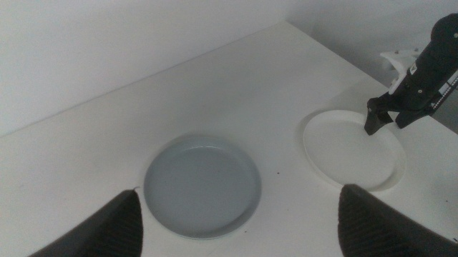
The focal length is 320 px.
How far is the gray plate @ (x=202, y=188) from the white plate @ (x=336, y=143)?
26.6 cm
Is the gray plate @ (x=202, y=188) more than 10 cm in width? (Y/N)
Y
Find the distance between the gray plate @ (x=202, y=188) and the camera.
52.7 cm
